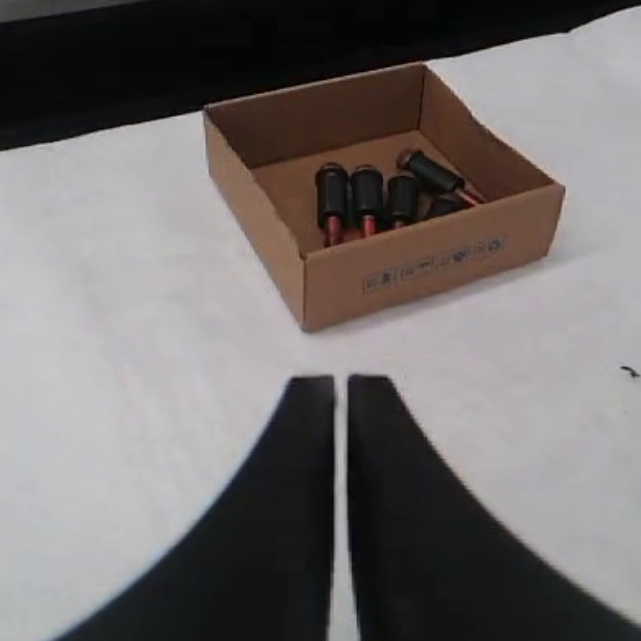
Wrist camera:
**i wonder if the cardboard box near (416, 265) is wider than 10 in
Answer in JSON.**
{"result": false}

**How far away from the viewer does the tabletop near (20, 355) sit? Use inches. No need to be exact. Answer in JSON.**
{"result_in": 15}

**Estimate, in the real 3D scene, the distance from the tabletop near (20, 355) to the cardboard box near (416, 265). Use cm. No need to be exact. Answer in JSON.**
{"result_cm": 19}

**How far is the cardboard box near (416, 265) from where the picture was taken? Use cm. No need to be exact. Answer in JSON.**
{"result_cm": 40}

